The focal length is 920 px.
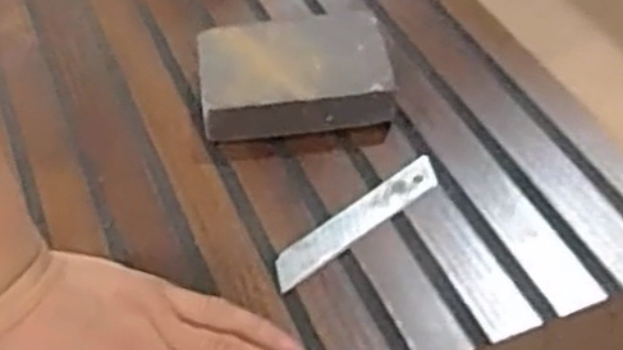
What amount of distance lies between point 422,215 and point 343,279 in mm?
53

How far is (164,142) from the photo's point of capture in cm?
48.0

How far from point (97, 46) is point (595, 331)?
1.024 ft

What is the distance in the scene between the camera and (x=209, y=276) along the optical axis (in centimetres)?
42.3

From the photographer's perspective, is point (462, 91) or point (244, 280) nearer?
point (244, 280)

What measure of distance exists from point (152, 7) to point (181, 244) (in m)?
0.187

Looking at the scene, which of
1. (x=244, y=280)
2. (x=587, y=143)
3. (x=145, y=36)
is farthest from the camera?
(x=145, y=36)

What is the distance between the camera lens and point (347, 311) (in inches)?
16.13

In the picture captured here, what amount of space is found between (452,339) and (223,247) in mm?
111

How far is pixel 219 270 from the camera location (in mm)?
425

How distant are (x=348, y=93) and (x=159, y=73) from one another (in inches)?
4.53

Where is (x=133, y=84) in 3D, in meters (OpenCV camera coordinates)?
(-0.100, -0.051, 0.510)

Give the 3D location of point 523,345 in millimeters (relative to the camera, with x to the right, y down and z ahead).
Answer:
(89, 71, 404)

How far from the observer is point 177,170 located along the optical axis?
0.467 m

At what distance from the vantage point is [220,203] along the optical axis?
450 mm

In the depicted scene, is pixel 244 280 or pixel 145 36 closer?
pixel 244 280

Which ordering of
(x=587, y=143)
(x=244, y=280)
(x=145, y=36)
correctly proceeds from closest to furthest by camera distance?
1. (x=244, y=280)
2. (x=587, y=143)
3. (x=145, y=36)

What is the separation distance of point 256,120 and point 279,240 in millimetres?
71

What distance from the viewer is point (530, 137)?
1.544 feet

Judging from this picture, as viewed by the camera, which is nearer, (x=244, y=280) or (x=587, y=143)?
(x=244, y=280)

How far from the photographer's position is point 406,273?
42.3cm

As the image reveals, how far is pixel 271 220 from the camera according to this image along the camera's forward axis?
441 millimetres

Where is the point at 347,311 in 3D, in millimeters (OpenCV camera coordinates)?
(15, 59, 410)
